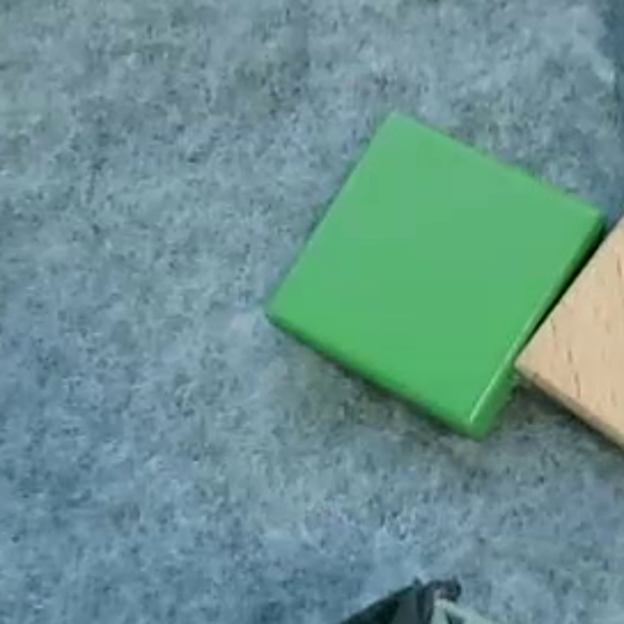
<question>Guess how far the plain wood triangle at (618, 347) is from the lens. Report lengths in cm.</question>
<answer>Approx. 14 cm.</answer>
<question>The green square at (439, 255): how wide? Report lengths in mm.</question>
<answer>Approx. 35 mm.</answer>
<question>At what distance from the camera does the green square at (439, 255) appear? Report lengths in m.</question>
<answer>Approx. 0.14 m.</answer>
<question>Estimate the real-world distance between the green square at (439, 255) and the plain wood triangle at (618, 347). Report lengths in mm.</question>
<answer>Approx. 28 mm.</answer>
